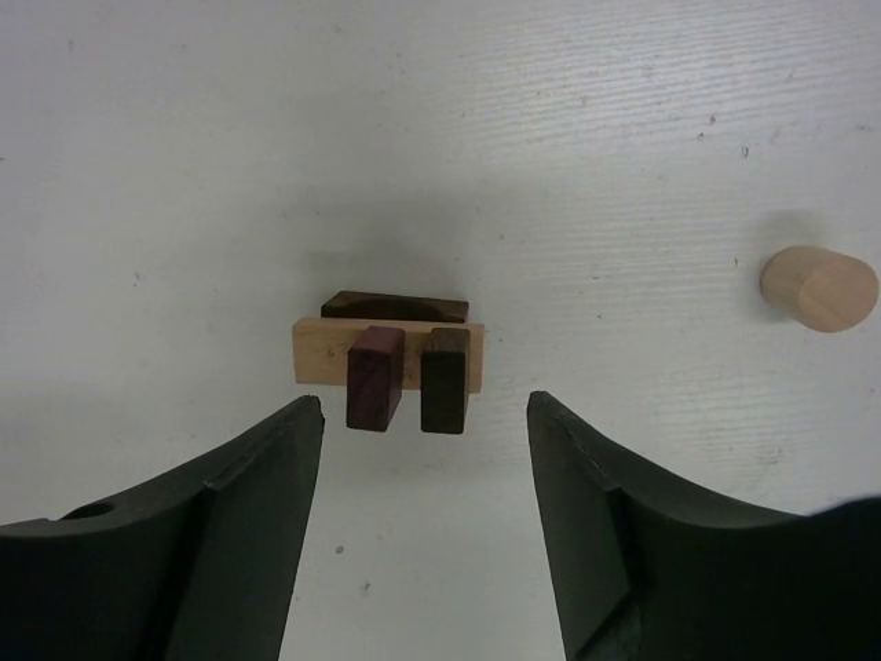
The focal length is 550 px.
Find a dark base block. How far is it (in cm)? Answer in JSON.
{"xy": [395, 303], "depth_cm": 24.0}
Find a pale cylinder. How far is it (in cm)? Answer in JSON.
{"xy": [818, 288], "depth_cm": 20.0}
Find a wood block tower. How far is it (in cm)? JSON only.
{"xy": [324, 357], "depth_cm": 21.5}
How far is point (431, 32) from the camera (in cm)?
21.5
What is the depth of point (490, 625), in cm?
29.9
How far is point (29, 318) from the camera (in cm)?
27.1
